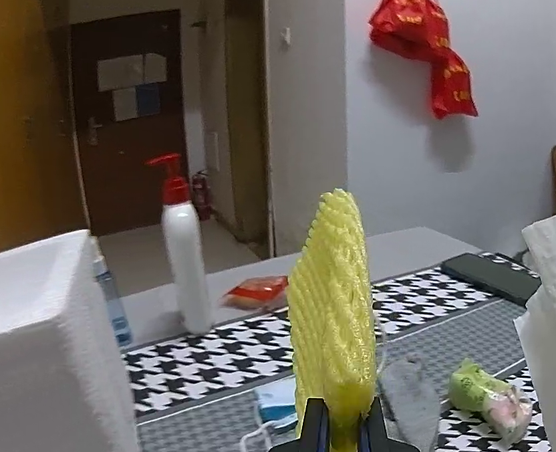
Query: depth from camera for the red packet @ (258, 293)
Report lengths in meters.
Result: 0.50 metres.
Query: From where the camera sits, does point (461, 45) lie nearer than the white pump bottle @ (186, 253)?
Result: No.
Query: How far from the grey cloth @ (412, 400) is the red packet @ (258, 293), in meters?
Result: 0.25 metres.
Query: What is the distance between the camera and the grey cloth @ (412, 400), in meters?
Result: 0.29 metres.
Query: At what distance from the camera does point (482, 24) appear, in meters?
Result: 1.56 metres.
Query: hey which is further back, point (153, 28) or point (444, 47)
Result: Point (153, 28).
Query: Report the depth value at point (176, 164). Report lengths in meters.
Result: 0.43 metres.
